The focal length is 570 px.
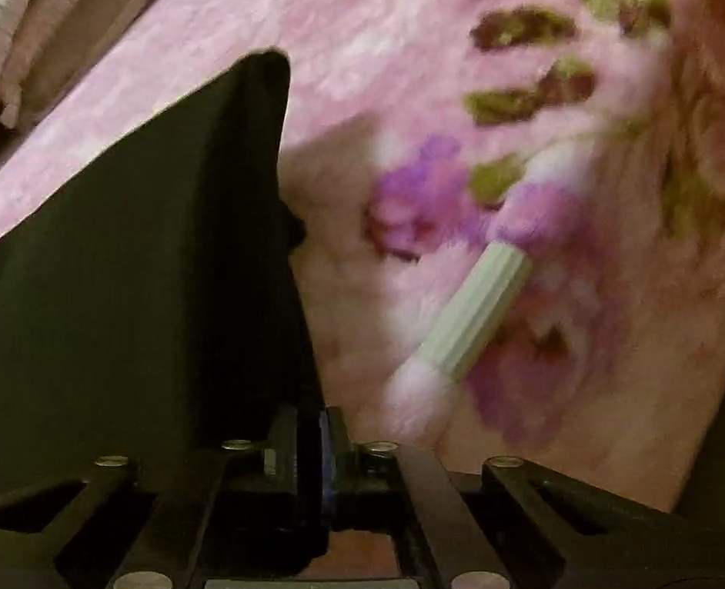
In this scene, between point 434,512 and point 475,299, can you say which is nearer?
point 434,512

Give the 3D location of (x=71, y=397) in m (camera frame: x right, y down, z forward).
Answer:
(-0.099, 0.036, 0.177)

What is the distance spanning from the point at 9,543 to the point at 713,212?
0.345 m

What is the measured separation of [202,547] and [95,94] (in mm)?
708

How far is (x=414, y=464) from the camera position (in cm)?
9.3

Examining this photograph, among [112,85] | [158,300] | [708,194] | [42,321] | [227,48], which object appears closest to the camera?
[158,300]

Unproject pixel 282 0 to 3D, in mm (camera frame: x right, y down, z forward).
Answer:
(-69, -270, 475)

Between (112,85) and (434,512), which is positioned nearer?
(434,512)

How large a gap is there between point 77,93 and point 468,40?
0.639 meters

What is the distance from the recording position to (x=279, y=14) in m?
0.459

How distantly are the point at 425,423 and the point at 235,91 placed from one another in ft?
0.450

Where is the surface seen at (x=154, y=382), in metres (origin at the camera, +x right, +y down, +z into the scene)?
(-0.060, 0.026, 0.157)

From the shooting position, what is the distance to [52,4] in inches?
26.70

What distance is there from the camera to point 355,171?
25.6cm

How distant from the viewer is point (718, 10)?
0.261 m

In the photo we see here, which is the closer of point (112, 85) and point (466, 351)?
point (466, 351)

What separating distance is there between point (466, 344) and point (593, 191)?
8.1 cm

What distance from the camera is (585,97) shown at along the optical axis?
0.702 feet

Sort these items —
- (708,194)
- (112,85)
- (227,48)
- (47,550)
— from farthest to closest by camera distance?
(112,85) > (227,48) > (708,194) > (47,550)

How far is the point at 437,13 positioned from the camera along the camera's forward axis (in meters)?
0.312

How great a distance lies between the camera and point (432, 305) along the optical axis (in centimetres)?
19.7

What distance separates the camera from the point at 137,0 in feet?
2.501

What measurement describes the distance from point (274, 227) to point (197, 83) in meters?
0.339
